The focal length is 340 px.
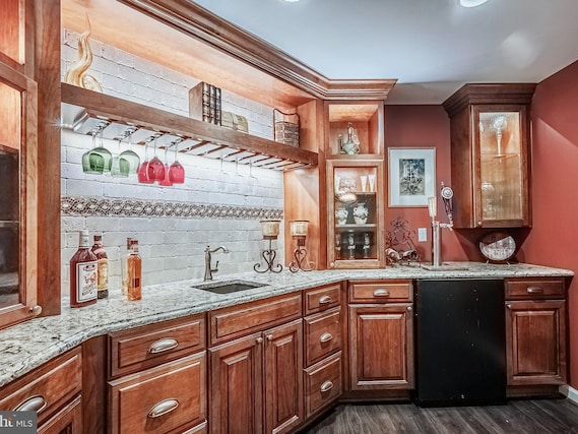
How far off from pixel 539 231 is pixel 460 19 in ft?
6.22

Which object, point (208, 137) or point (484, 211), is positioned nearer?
point (208, 137)

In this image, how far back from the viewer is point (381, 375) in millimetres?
2446

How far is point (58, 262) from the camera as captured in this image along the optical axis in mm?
1402

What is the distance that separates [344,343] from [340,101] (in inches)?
73.7

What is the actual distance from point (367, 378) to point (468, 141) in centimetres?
211

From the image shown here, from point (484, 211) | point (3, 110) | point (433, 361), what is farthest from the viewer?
point (484, 211)

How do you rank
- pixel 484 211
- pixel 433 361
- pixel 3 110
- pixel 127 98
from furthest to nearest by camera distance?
pixel 484 211, pixel 433 361, pixel 127 98, pixel 3 110

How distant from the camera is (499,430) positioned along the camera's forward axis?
6.97 ft

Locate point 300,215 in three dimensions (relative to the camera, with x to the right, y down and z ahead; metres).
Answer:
(0.09, -0.01, 2.80)

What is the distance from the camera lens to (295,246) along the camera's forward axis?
109 inches

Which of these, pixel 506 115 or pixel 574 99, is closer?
pixel 574 99

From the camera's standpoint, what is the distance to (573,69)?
8.09 feet

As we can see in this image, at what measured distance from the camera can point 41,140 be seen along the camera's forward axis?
137 centimetres

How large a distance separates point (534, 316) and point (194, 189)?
103 inches

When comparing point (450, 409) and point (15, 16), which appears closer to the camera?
point (15, 16)

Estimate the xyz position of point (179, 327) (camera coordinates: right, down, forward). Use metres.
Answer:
(-0.47, 0.47, 1.46)

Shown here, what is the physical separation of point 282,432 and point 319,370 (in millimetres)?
427

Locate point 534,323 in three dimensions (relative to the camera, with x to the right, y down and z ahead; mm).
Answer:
(1805, 783, 2480)

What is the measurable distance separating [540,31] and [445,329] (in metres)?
1.99

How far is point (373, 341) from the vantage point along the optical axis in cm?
245

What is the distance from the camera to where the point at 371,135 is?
117 inches

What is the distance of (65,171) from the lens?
66.1 inches
